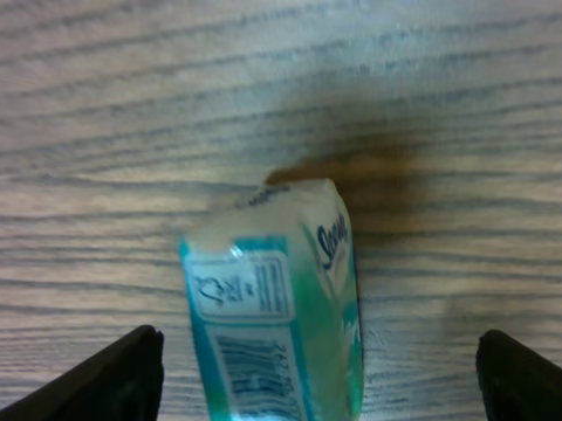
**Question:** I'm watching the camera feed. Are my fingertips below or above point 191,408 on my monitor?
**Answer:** above

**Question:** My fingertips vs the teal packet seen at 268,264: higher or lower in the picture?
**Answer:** lower

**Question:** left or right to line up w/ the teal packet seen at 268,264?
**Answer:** left

